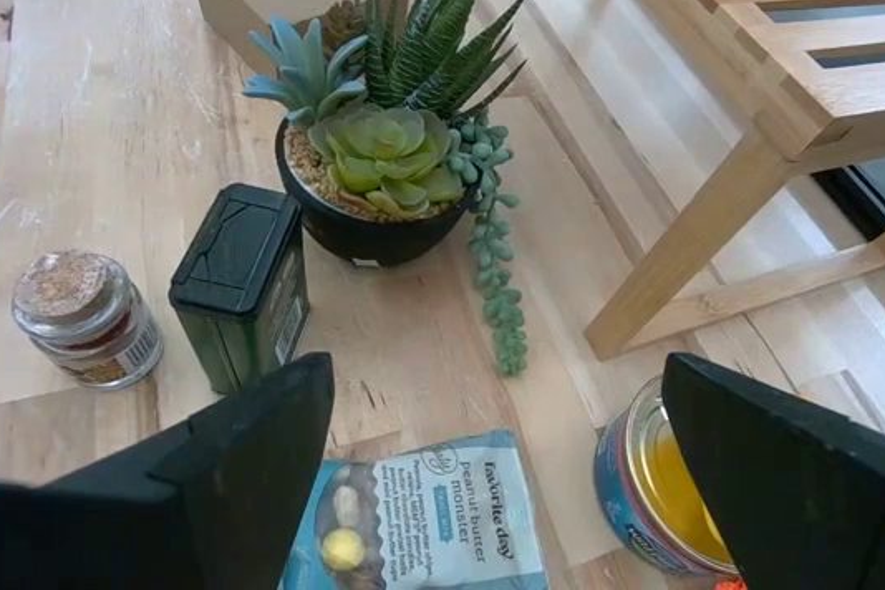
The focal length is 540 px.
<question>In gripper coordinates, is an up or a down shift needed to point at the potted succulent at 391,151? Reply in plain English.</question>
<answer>To aim directly at the potted succulent at 391,151, the end effector must shift, in its own frame, up.</answer>
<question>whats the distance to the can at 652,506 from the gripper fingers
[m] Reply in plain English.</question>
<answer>Right now, the can at 652,506 is 0.147 metres from the gripper tips.</answer>
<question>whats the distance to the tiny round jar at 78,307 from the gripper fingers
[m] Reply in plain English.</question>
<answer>Right now, the tiny round jar at 78,307 is 0.175 metres from the gripper tips.</answer>
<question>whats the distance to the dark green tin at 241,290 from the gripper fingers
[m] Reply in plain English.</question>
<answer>Right now, the dark green tin at 241,290 is 0.116 metres from the gripper tips.</answer>
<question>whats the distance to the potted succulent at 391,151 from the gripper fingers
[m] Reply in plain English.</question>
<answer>Right now, the potted succulent at 391,151 is 0.160 metres from the gripper tips.</answer>
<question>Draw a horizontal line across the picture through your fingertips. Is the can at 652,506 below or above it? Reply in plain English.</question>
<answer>The can at 652,506 appears below the fingertips in the picture.</answer>
